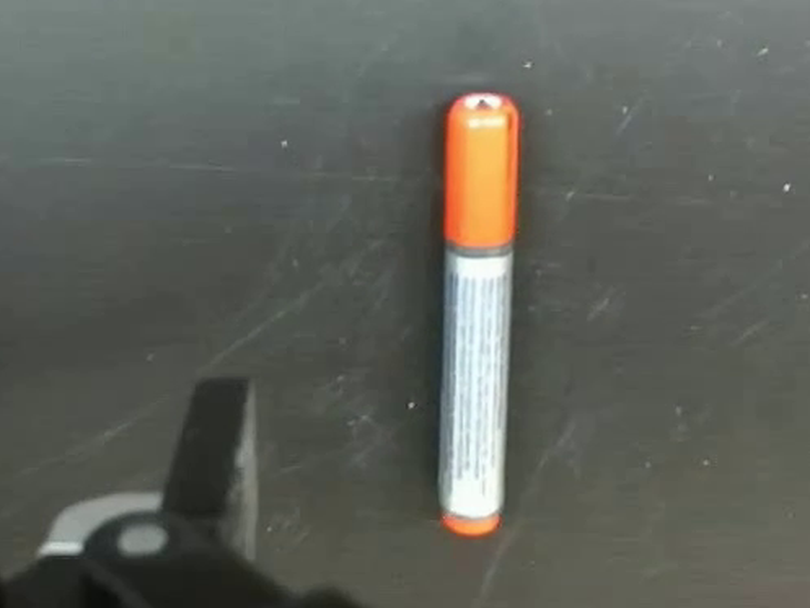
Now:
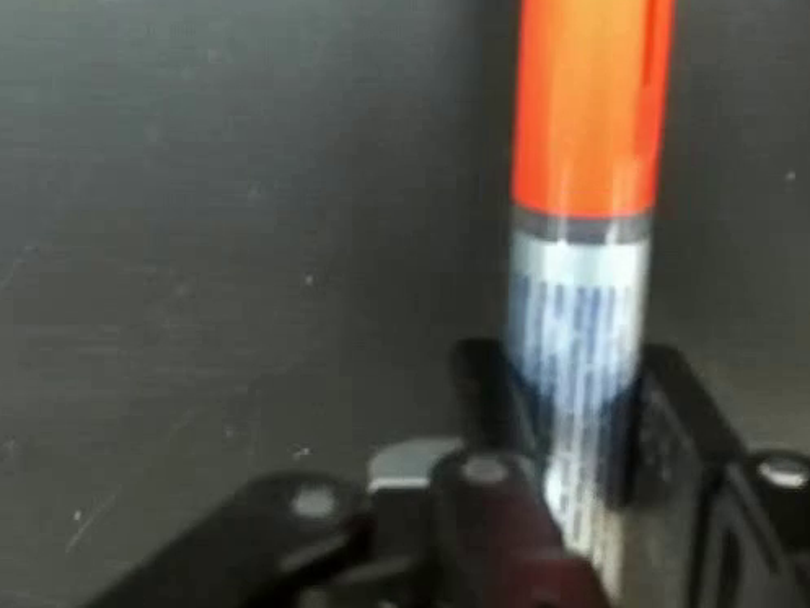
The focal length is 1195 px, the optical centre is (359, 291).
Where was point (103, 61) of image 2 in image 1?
out of view
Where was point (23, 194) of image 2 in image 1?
out of view
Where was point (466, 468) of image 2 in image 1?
on the gripper
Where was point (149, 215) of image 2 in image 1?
out of view
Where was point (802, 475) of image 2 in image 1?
on the gripper
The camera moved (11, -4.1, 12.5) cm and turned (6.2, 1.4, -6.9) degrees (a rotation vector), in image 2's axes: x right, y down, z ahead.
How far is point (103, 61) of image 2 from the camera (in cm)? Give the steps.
In image 1: out of view, so can't triangulate
Estimated depth ≈ 16.7 cm
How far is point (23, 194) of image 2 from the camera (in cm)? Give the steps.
In image 1: out of view, so can't triangulate
Estimated depth ≈ 17.4 cm
